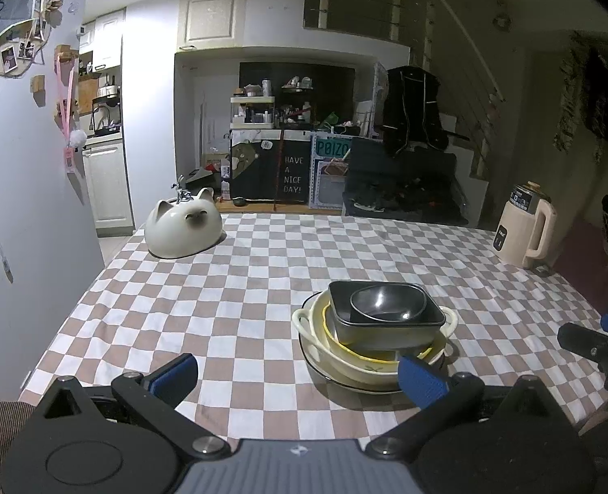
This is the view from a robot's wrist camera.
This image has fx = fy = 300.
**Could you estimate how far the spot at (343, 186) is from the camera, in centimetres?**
228 centimetres

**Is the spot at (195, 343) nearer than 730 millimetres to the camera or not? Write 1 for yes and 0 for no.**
1

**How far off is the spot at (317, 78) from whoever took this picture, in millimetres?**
2248 millimetres

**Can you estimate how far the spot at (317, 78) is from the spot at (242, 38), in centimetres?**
75 centimetres

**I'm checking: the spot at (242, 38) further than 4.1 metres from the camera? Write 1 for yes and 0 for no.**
0

